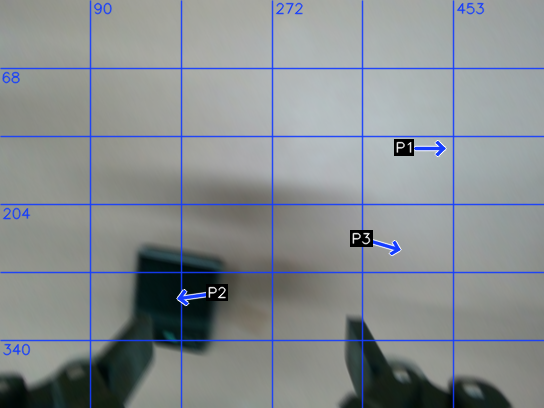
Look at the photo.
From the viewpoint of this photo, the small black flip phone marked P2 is 278 millimetres away.
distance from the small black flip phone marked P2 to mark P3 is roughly 190 millimetres
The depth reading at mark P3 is 276 millimetres.
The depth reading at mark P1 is 264 millimetres.
